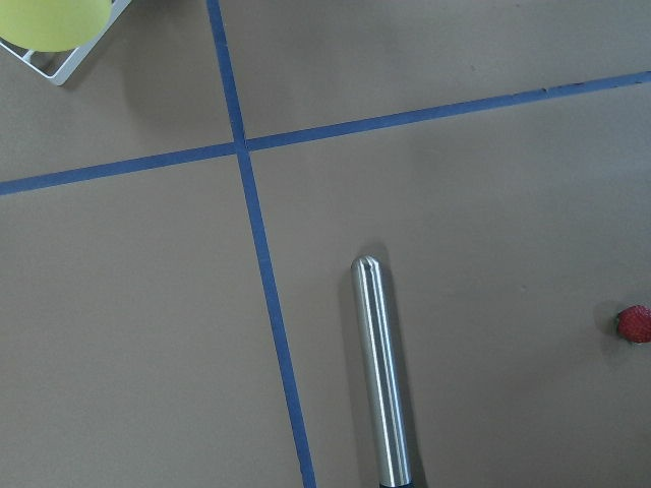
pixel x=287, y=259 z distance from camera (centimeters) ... 37.7
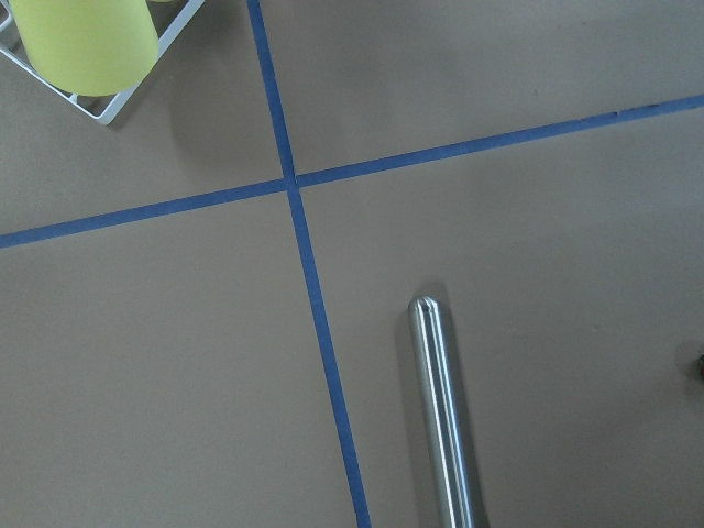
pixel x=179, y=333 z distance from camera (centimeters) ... 38.0
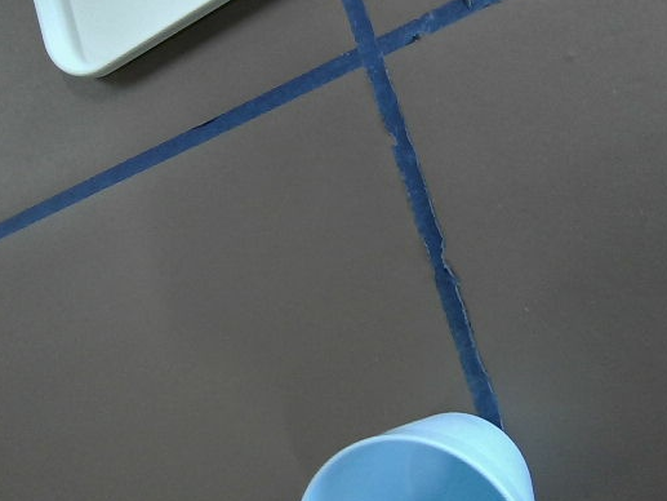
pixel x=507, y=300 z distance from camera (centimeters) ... 25.3
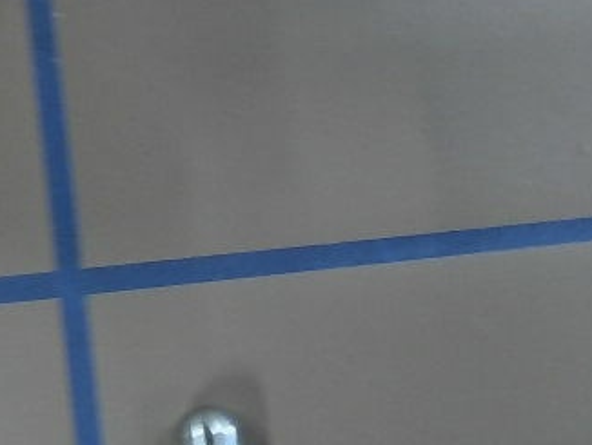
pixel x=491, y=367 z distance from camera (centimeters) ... 33.1
